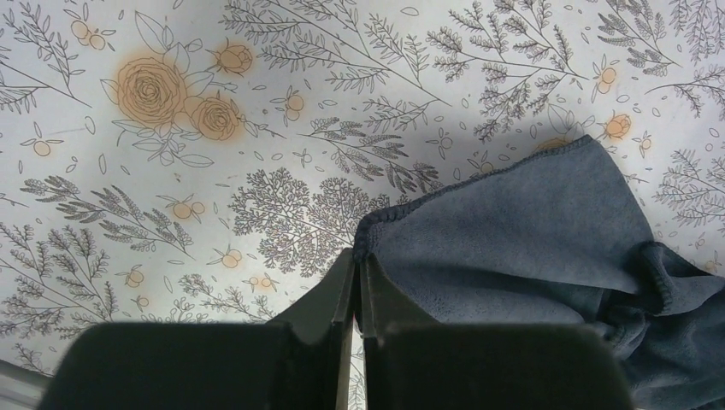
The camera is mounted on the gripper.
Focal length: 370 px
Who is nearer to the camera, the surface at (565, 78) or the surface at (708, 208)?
The surface at (565, 78).

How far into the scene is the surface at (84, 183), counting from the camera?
9.3 inches.

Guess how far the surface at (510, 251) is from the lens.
10.6 inches.

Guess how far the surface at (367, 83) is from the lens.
9.5 inches.

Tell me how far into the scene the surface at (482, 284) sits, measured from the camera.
10.8 inches.

